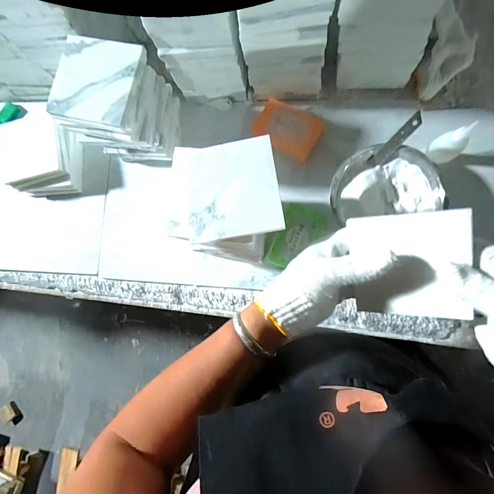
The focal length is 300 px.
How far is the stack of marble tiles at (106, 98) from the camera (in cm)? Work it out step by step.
Endpoints: (47, 102), (180, 102)
Real size ≈ 18.6 cm
Size in the image = 180 − 47 = 133 px
Depth = focal length × real size / size in the image = 300 × 18.6 / 133 = 42.0 cm
